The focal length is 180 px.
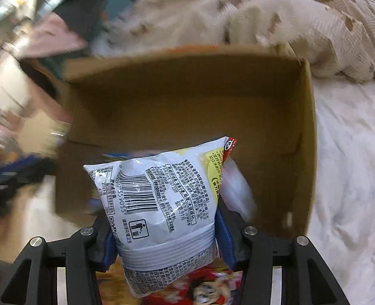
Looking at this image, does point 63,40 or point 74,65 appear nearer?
point 74,65

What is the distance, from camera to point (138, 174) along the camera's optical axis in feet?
0.298

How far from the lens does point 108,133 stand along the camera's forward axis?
0.285 metres

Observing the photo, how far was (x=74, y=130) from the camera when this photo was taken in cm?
21.6

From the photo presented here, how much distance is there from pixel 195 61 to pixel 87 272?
17.7 cm

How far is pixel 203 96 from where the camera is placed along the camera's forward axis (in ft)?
0.811

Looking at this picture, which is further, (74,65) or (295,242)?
(74,65)

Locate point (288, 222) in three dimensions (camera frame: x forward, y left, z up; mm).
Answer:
(167, -112, -76)

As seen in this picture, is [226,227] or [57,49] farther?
[57,49]

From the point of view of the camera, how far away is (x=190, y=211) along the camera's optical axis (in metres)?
0.091

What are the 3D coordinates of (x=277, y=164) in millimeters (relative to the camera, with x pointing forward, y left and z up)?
(217, -119, -16)

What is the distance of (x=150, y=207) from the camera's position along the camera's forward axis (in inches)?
3.28

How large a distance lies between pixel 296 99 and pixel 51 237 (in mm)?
436

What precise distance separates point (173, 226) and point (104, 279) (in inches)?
7.76

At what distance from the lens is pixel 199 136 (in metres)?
0.246

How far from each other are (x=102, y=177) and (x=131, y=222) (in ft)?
0.091

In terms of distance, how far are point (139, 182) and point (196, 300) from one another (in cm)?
16.0

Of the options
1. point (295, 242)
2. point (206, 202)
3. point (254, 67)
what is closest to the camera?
point (295, 242)

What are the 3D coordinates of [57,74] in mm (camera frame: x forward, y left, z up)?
(419, 397, 244)

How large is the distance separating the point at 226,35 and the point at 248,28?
6.2 centimetres

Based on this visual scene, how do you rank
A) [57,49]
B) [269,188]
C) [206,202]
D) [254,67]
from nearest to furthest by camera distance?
[206,202] < [254,67] < [269,188] < [57,49]

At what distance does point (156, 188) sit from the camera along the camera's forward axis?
0.089 meters

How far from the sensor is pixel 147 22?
18.22 inches
